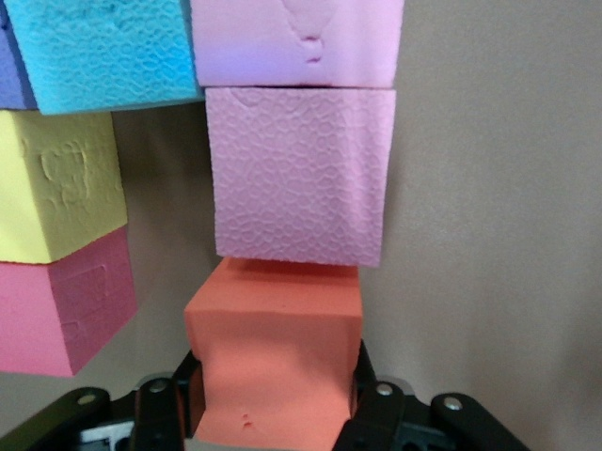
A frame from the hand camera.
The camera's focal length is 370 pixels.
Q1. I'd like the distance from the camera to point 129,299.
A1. Roughly 21.5 cm

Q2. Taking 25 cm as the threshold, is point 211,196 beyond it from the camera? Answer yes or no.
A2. No

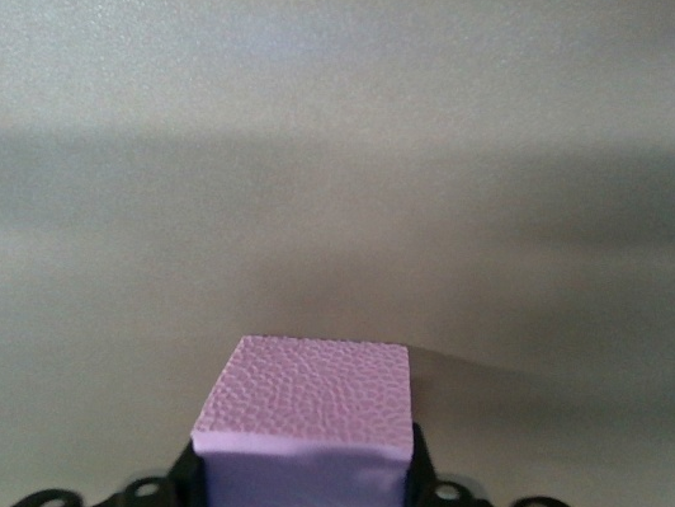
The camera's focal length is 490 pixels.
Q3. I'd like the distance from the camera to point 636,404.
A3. Roughly 17.3 cm

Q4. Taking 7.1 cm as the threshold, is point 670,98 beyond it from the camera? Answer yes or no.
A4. Yes

